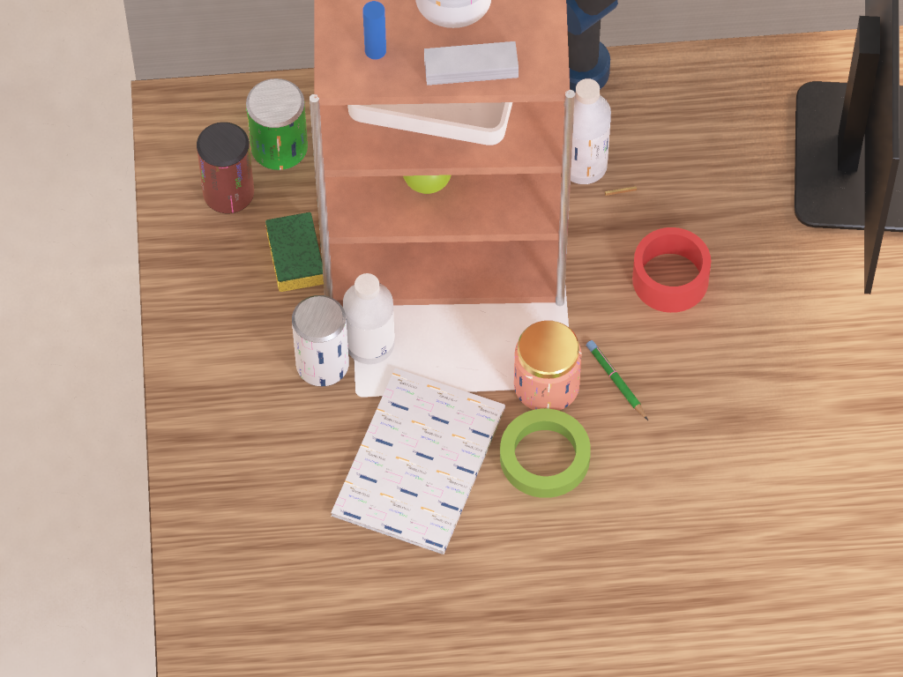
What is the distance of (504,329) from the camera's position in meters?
4.151

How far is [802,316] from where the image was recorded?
4159 millimetres

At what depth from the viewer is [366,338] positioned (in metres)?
4.069

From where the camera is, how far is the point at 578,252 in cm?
420.6

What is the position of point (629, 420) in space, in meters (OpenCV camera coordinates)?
(0.220, 0.102, 4.089)

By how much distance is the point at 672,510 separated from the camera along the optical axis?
402.9 cm

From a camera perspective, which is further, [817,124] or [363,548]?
[817,124]

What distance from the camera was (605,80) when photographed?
431.7 centimetres

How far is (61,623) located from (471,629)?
3.434 feet

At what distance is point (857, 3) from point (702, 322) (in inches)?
27.76

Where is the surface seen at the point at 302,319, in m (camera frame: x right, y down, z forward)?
(-0.182, -0.023, 4.021)

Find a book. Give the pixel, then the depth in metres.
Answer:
(418, 461), 4.051 metres

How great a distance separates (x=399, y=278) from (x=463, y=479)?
0.293m

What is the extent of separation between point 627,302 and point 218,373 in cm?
52.2

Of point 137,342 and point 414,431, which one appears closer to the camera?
point 414,431

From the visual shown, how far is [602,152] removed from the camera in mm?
4205

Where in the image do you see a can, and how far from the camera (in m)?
[277, 123], 4.173 m

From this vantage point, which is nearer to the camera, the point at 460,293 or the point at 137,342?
the point at 460,293

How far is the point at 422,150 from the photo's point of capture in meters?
3.898
